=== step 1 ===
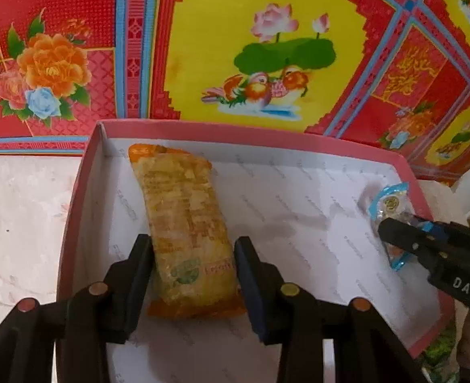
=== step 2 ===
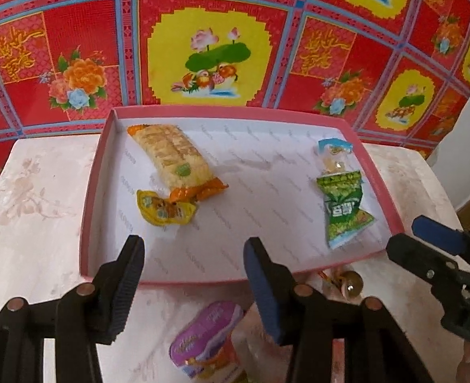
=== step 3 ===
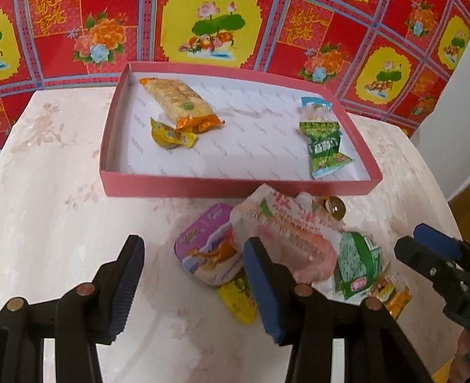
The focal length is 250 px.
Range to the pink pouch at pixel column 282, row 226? Around 140 millimetres.
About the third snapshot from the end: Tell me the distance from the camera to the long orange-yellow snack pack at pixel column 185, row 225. Around 118 millimetres.
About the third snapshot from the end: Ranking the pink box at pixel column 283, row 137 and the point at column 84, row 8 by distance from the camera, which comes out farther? The pink box at pixel column 283, row 137.
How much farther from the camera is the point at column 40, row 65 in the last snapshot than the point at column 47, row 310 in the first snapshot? 144 millimetres.
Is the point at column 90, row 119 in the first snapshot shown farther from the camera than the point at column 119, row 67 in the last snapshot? No.
